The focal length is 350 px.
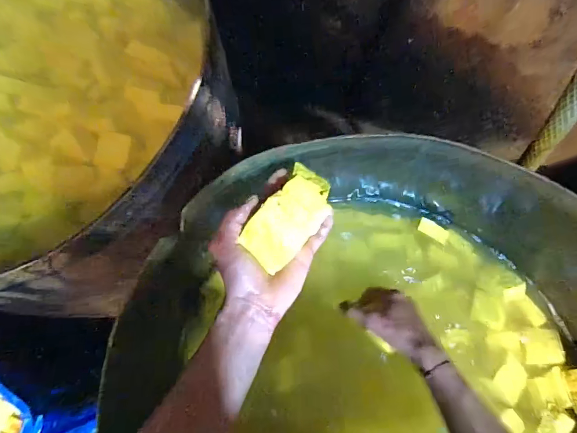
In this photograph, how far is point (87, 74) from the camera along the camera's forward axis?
519mm

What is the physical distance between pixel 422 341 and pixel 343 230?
9.20 inches

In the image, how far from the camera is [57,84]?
1.670 feet

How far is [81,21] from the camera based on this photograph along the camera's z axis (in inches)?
21.52

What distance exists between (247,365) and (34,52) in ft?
1.813

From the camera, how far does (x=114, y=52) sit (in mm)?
535

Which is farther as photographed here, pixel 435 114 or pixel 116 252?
pixel 435 114

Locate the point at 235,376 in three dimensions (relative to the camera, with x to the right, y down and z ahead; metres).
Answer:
(-0.045, 0.135, 0.298)

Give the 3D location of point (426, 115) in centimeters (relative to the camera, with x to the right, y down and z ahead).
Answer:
(38.9, -28.5, 99.3)

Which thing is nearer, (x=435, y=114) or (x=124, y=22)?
(x=124, y=22)

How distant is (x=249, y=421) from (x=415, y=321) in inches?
10.71

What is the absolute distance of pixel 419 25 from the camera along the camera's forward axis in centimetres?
85.3

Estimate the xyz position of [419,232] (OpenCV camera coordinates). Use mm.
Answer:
(216, 26, 583)

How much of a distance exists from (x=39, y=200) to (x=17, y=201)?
0.025 metres

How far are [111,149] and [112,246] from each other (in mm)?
184

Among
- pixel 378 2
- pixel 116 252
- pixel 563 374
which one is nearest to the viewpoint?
pixel 116 252

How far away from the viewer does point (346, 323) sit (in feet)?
1.884

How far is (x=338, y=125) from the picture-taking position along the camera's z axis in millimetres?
1158

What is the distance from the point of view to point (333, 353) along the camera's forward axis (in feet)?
1.840

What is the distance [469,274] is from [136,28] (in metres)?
0.666

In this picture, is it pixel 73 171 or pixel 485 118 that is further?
pixel 485 118

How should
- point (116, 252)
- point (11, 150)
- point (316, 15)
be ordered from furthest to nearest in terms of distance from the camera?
1. point (316, 15)
2. point (11, 150)
3. point (116, 252)

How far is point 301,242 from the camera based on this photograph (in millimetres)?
362
